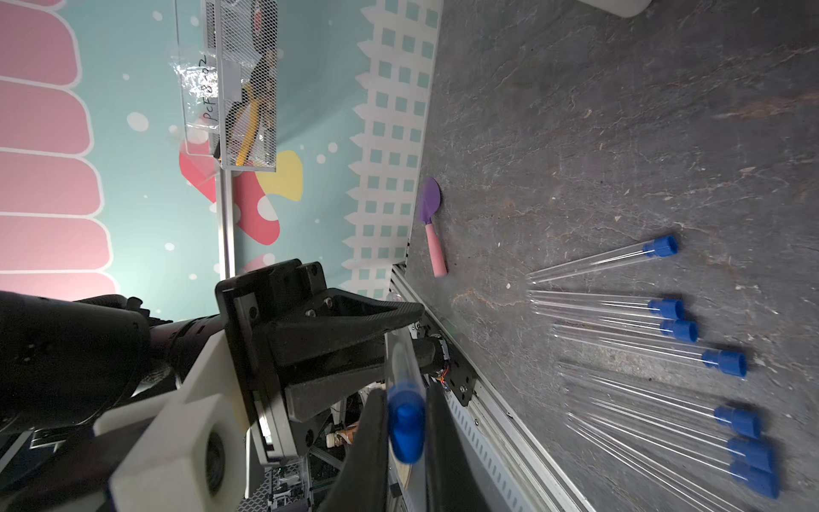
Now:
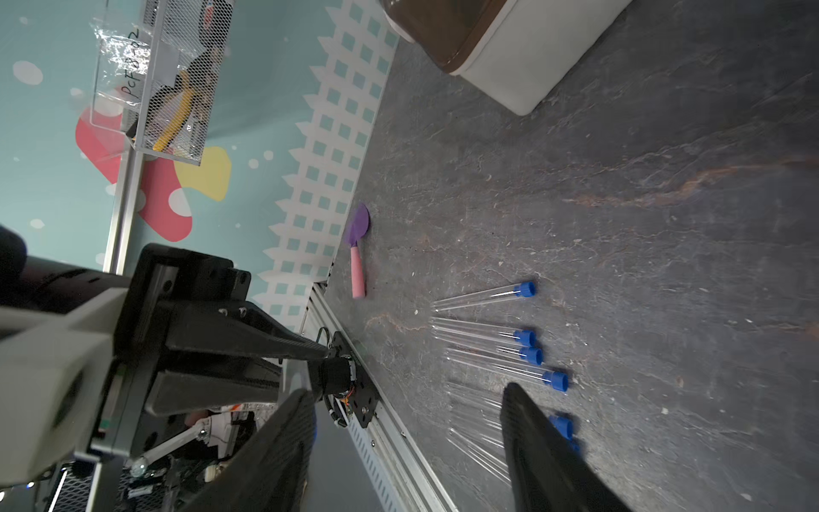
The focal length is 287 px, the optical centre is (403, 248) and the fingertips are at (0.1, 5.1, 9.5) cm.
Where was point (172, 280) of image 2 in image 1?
[255, 305]
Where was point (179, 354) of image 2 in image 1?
[294, 366]
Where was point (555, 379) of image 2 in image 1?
[726, 361]
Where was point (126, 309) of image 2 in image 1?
[232, 346]
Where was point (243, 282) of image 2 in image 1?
[316, 273]
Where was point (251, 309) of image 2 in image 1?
[335, 296]
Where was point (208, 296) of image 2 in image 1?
[291, 302]
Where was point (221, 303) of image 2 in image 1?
[306, 305]
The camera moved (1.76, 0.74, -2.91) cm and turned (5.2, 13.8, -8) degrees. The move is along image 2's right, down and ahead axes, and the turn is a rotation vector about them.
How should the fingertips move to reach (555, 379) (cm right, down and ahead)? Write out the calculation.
Match in image 1: (726, 361)
Lens distortion: small
With the camera's turn undone = (726, 361) rotated by (-5.2, -13.8, 8) degrees = (594, 400)
Shift in x = 594 - 555 = 39 px
Pixels from centre = 594 - 403 = 191 px
Depth = (focal length * move right - pixels from centre * move ahead) / shift = (287 * 1.76 - 191 * (-2.91)) / 39 = (505.12 - (-555.81)) / 39 = 1060.93 / 39 = 27.2 cm
Right of the camera ~ 14.5 cm
Down from the camera ~ 11.7 cm
From the fingertips = (right, down, depth) - fingertips = (14.5, 11.7, 27.2) - (0.1, 5.1, 9.5) = (14.4, 6.6, 17.7) cm
Between the fingers? no
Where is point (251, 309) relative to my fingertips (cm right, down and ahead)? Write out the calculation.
Match in image 1: (335, 296)
Lens distortion: small
With the camera's turn undone = (335, 296) rotated by (-5.2, -13.8, 8) degrees = (245, 313)
Shift in x = 245 - 251 = -6 px, too small to triangulate
Depth by eye ~ 19.3 cm
Right of the camera ~ -10.2 cm
Down from the camera ~ 3.9 cm
From the fingertips = (right, down, depth) - fingertips = (-10.2, 3.9, 19.3) - (0.1, 5.1, 9.5) = (-10.3, -1.2, 9.8) cm
Between the fingers? no
